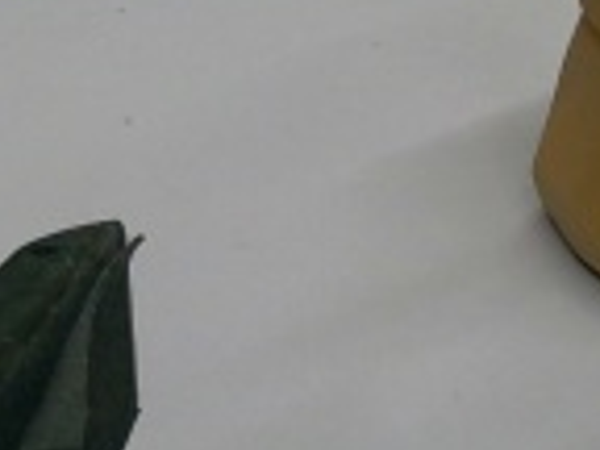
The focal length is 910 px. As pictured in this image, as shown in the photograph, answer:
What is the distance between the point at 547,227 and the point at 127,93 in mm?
140

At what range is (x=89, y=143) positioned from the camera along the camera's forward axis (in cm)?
27.5

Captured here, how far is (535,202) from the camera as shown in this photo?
24.0cm

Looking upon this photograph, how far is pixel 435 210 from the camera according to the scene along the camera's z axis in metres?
0.241

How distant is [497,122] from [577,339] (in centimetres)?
8.4

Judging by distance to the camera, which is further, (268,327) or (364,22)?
(364,22)

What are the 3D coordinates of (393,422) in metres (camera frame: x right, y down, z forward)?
(0.020, 0.043, 0.193)

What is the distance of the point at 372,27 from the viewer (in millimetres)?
313

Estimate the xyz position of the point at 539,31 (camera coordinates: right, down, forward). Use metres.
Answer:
(0.081, -0.065, 0.304)

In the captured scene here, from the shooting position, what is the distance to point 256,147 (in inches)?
10.51

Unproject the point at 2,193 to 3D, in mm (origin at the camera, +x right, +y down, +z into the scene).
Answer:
(-84, -9, 261)

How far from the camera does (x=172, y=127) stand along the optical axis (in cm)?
27.8

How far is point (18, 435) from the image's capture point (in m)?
0.073

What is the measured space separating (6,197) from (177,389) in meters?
0.090

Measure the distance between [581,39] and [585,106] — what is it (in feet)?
0.048

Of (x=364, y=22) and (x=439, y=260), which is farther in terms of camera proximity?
(x=364, y=22)

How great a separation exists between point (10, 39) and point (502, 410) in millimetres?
223

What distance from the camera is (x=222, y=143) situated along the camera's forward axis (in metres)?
0.270

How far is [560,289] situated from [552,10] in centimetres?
13.5

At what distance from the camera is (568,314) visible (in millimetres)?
211
